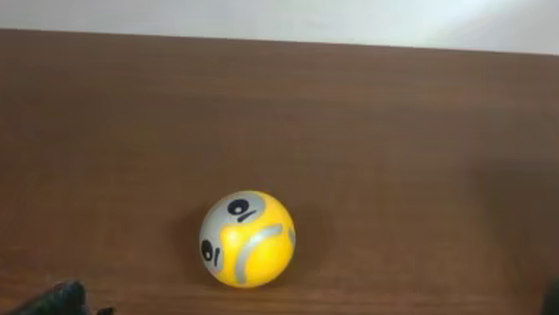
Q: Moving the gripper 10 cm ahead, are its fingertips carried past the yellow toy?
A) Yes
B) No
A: B) No
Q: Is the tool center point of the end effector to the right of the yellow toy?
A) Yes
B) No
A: A) Yes
